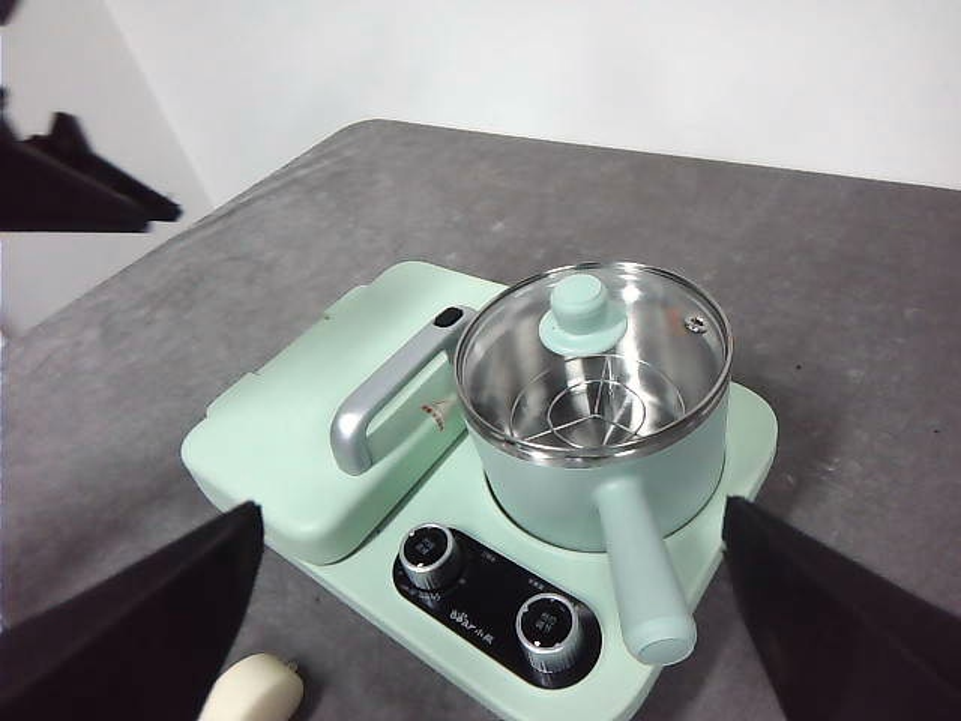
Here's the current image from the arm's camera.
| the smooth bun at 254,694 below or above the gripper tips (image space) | below |
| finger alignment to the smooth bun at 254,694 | left: 13.6 cm and down: 24.7 cm |
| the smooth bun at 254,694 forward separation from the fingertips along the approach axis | 18.8 cm |
